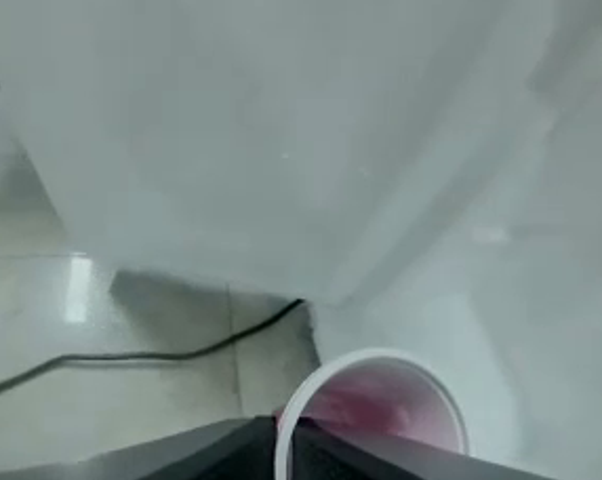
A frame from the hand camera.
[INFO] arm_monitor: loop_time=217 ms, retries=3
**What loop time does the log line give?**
217 ms

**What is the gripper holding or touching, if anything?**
The rim of a white cup

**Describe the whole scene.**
A gripper at the bottom of the view has its jaws at the rim of a white cup that looks pinkish-red inside. Large, smooth, pale surfaces fill most of the view. At the lower left, a dark cable runs across a shiny, light tiled floor.

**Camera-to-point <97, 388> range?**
roughly 270 mm

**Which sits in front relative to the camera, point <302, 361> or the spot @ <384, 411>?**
the spot @ <384, 411>

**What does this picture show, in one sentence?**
It shows a close view of a gripper at a white cup with a pinkish inside, with pale surfaces around it and a dark cable on a tiled floor.

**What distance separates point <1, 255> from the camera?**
roughly 312 mm

